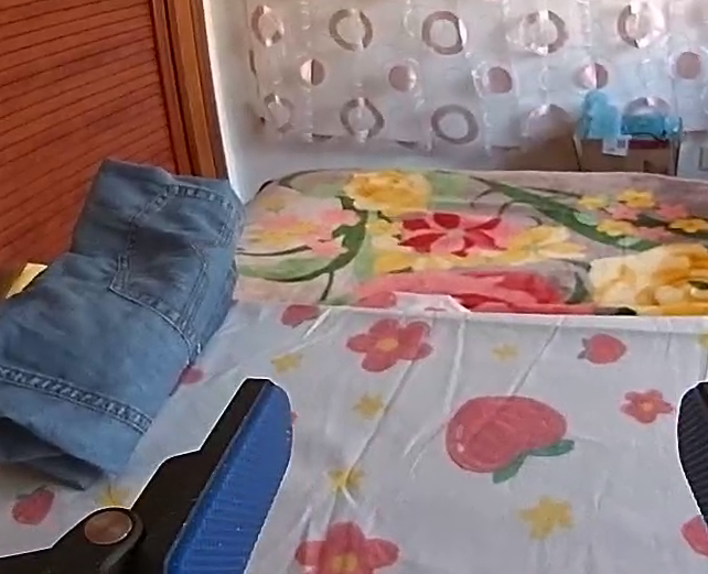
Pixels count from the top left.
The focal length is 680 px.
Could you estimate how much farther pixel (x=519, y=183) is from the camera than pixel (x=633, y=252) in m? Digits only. 0.34
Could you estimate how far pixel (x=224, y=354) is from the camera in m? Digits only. 0.59
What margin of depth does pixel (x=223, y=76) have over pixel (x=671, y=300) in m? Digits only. 1.39
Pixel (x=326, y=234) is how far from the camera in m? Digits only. 1.39
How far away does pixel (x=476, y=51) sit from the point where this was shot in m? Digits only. 2.06
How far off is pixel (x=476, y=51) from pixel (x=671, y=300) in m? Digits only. 1.30
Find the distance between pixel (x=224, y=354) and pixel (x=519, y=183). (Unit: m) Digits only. 1.09
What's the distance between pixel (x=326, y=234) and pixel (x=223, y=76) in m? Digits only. 1.29
